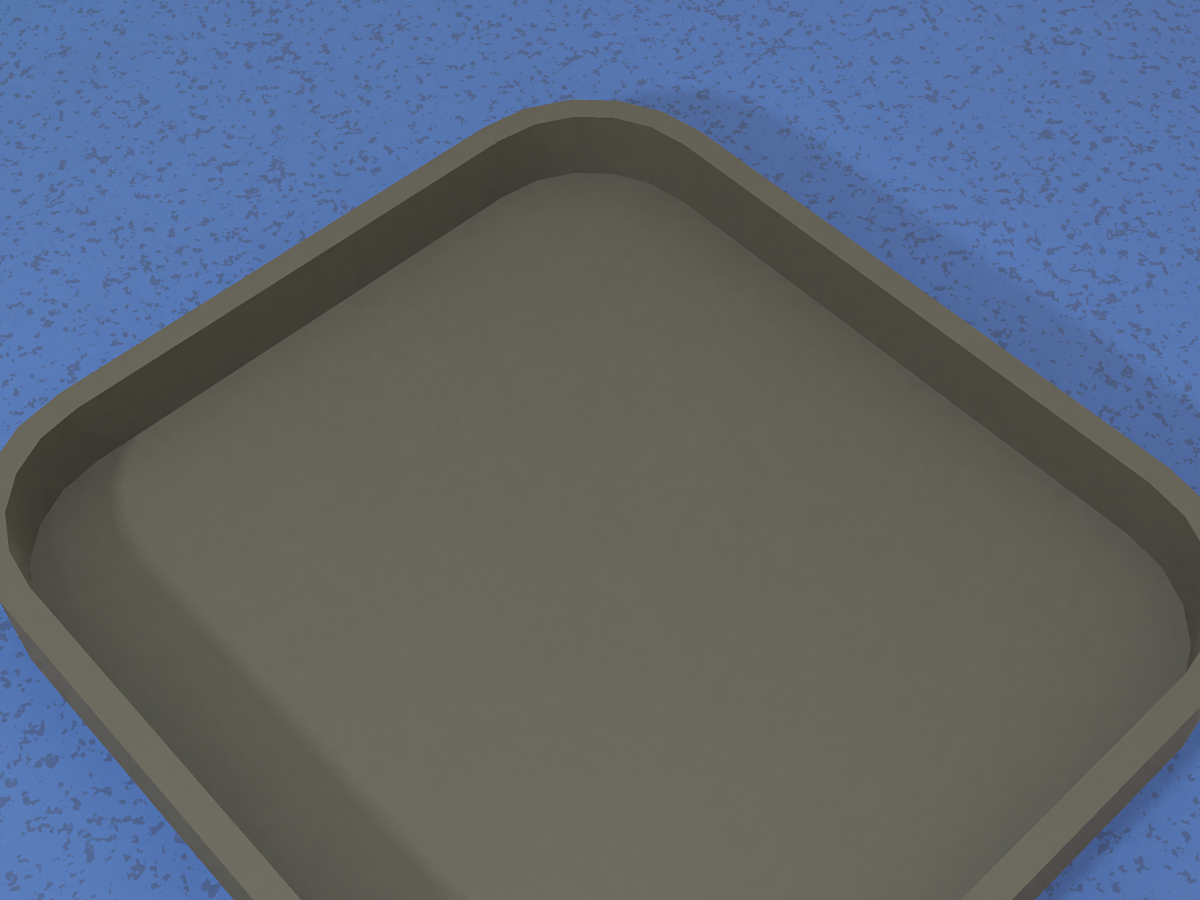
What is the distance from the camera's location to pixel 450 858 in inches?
10.96

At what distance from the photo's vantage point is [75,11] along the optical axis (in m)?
0.406

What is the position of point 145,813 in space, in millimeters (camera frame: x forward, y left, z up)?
(286, 74, -59)

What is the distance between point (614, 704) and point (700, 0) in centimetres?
18.7

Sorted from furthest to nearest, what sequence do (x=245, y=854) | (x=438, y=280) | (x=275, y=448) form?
(x=438, y=280) > (x=275, y=448) > (x=245, y=854)

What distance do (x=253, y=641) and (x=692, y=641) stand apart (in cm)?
7.6

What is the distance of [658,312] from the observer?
0.346 m

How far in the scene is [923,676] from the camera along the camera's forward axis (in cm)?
29.7

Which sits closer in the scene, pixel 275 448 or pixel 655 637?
pixel 655 637

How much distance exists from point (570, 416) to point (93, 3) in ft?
0.549

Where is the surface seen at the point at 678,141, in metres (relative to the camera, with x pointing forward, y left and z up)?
(0.352, -0.016, 0.062)

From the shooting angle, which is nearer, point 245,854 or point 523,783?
point 245,854

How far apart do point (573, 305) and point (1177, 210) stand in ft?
0.424

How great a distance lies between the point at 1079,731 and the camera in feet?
0.955

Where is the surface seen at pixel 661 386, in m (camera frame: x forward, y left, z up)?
(0.335, -0.012, 0.012)

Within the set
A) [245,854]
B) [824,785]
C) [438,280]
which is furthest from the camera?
[438,280]

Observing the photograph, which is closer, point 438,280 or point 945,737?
point 945,737

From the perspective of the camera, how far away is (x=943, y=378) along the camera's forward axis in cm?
33.0

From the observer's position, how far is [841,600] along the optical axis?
0.307 metres

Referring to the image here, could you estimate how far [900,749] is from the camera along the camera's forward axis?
0.289 m

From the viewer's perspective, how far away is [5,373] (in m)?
0.342

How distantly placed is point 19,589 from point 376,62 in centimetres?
15.9

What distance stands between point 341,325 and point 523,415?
0.043 meters
